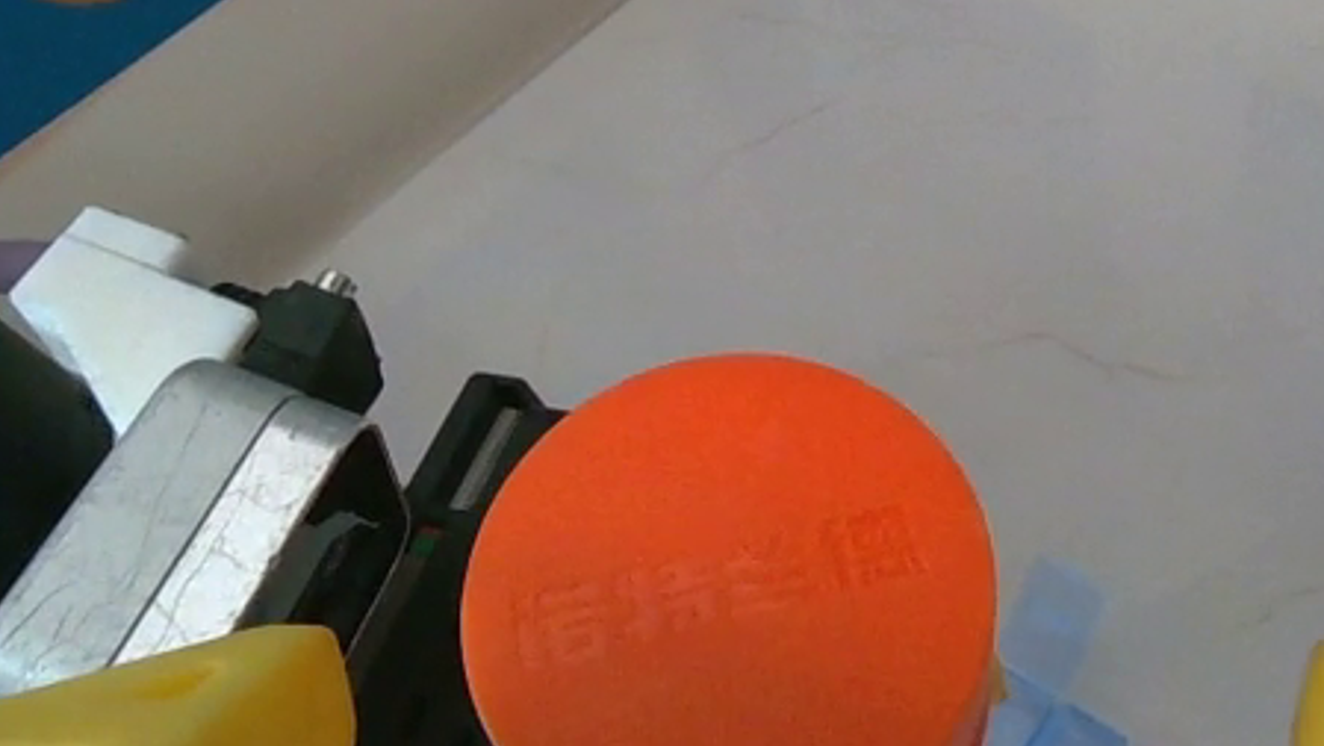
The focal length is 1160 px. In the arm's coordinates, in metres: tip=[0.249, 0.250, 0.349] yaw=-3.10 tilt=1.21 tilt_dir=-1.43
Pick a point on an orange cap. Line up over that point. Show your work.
Orange cap: pixel (729, 600)
Where the gripper would land: (836, 711)
Gap right in the picture ≈ -0.009 m
Gap up in the picture ≈ 0.009 m
Picture right, in the arm's axes = (cos(yaw), sin(yaw)) = (cos(-3.10), sin(-3.10)) = (-0.999, -0.042)
Picture up, in the arm's axes = (-sin(yaw), cos(yaw)) = (0.042, -0.999)
Move = gap right × picture right + gap up × picture up = -0.009 × (-0.999, -0.042) + 0.009 × (0.042, -0.999) = (0.009, -0.009) m
New position = tip + move = (0.249, 0.250) + (0.009, -0.009) = (0.258, 0.241) m
Distance to move = √(0.009² + (-0.009)²) = 0.013 m
Lined up already (within 0.02 m)? 0.013 < 0.02, so yes
